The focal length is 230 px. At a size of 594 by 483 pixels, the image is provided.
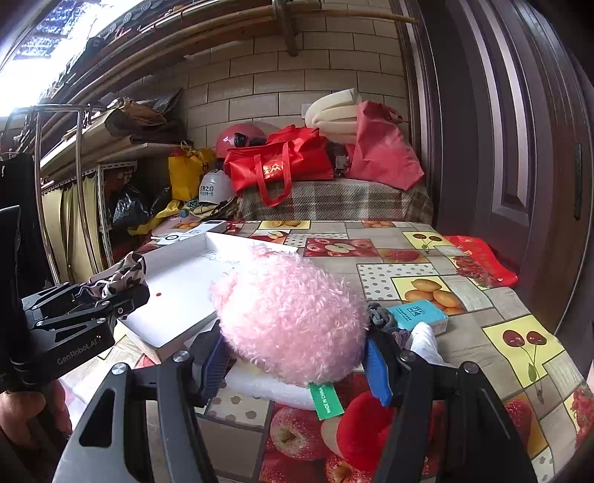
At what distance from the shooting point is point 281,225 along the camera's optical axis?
2.242 feet

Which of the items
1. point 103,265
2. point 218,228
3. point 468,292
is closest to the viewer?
point 468,292

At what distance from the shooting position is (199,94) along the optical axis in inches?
38.97

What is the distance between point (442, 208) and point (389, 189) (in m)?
0.230

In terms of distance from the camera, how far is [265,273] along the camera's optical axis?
0.097 meters

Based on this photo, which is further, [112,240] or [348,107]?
[112,240]

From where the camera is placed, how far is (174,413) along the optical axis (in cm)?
4.7

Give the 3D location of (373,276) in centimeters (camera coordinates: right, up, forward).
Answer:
(13.6, -4.3, 37.8)

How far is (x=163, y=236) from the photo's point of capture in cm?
62.2

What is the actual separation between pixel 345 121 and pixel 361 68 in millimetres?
476

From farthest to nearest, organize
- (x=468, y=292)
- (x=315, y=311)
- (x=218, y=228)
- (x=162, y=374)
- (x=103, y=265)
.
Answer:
(x=103, y=265)
(x=218, y=228)
(x=468, y=292)
(x=315, y=311)
(x=162, y=374)

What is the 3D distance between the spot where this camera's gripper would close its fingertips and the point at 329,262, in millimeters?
313

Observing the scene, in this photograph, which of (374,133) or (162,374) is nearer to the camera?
(162,374)

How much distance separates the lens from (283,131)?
0.807 metres

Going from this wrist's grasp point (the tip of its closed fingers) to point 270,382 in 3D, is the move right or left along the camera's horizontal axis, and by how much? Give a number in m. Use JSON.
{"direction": "left", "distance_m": 0.021}

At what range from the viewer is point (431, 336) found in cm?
18.0

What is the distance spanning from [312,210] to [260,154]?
11.29 inches

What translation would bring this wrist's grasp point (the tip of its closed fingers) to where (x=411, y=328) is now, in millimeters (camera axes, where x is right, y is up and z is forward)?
(121, -44, 78)

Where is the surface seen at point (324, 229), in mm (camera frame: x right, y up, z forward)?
(84, 61, 635)

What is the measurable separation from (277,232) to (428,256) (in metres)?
0.396

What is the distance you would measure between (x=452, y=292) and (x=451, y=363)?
15.9cm

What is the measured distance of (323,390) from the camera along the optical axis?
0.082 m

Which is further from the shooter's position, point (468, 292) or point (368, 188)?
point (368, 188)

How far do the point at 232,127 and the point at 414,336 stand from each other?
1.018m

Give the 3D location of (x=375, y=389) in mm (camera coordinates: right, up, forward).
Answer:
(31, -53, 72)

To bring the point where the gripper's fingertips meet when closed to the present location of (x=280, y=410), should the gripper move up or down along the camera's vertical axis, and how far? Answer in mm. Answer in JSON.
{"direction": "down", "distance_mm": 97}

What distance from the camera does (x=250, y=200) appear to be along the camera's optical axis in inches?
33.24
